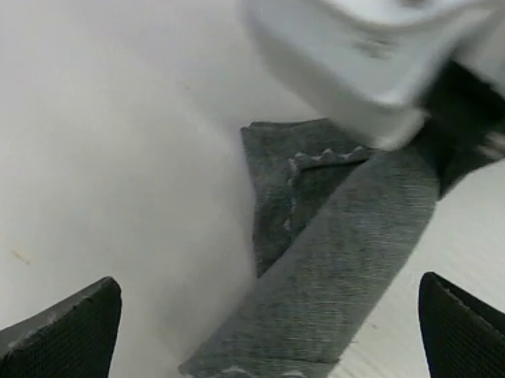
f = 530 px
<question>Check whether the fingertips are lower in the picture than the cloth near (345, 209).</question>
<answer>Yes</answer>
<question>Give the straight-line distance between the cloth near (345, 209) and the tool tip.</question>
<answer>About 8.4 cm</answer>
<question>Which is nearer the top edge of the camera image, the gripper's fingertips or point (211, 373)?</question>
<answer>The gripper's fingertips</answer>
